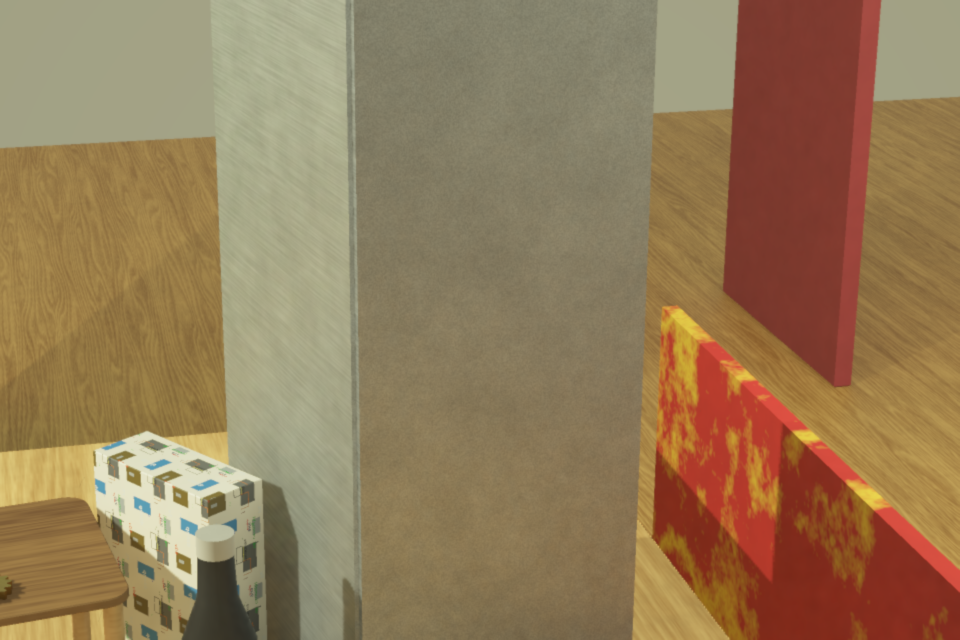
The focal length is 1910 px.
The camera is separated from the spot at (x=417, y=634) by 5.0 feet.
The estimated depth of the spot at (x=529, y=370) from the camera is 4.9 feet.
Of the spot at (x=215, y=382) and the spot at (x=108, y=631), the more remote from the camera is the spot at (x=215, y=382).
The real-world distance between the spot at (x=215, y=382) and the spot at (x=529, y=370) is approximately 8.8 feet.
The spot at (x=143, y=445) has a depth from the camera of 5.5 feet.
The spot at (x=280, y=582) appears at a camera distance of 5.5 feet.
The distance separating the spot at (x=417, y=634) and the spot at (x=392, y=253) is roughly 1.1 feet.
